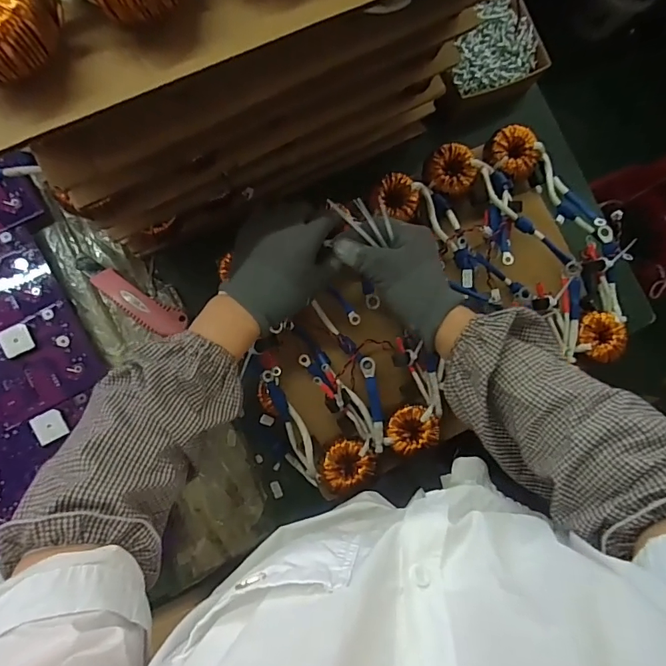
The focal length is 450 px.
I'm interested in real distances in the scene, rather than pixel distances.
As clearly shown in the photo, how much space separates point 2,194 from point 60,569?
440 millimetres

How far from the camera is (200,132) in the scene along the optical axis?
347 mm

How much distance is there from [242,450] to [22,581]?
29.6 centimetres

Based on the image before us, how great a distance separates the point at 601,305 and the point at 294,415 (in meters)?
0.394

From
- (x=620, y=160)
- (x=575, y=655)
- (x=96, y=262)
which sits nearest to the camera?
(x=575, y=655)

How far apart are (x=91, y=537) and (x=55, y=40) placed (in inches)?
11.93

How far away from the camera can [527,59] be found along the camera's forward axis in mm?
581

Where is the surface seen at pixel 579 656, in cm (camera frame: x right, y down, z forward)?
(9.9, 12.9, 18.1)

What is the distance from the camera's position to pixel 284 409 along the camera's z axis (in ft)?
1.571

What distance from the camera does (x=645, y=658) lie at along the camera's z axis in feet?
0.593

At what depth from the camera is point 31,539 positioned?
11.12 inches

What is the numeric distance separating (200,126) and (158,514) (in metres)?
0.299

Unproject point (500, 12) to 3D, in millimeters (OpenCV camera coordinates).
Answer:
(216, -412, 582)

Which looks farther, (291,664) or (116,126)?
(116,126)

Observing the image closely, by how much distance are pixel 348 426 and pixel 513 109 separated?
0.498m

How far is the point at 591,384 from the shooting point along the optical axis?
0.333 metres

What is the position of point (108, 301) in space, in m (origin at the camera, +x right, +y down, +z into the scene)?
(-0.270, -0.038, 0.543)

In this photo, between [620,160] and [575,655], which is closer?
[575,655]

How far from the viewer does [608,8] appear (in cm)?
138.7

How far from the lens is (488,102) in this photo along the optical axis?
60.2cm

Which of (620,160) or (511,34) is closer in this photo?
(511,34)

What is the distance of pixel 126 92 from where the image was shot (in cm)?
27.5

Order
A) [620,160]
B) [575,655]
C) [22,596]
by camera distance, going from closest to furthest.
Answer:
[575,655], [22,596], [620,160]
